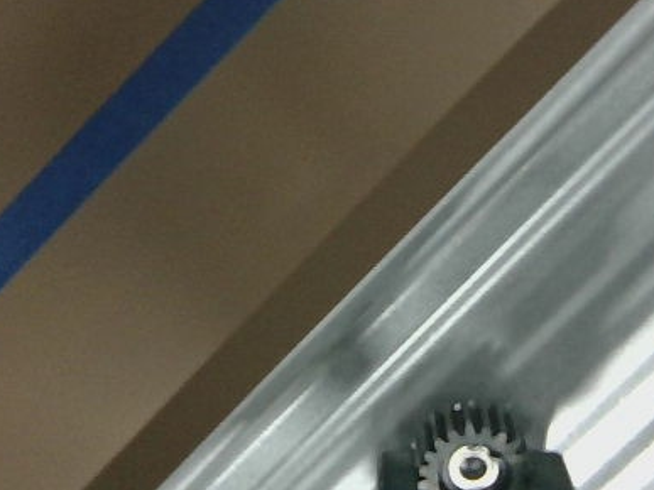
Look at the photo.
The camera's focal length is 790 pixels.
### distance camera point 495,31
5.6 inches

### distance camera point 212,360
6.3 inches

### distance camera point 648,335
5.9 inches

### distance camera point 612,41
5.1 inches

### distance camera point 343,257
6.0 inches

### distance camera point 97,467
6.5 inches

